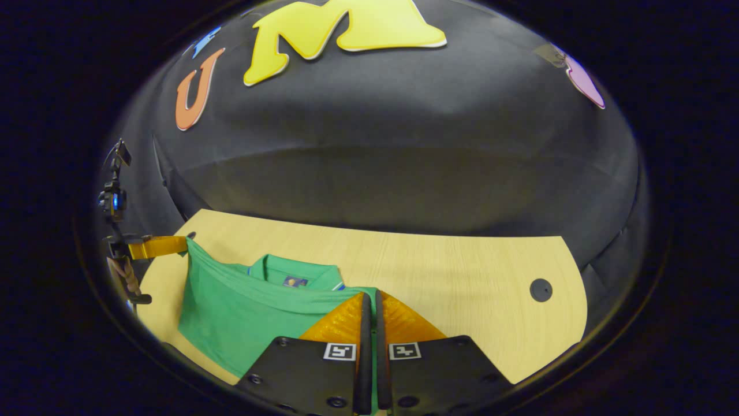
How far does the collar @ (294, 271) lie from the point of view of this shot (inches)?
Around 10.9 inches.
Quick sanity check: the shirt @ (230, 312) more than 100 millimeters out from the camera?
Yes.
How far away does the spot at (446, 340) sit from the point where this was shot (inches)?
Around 2.4 inches.
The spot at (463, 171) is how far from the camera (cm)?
Around 24.6 centimeters.
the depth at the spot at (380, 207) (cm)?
Around 32.8 centimeters.
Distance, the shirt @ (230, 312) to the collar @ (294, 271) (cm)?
Around 14.2 centimeters.
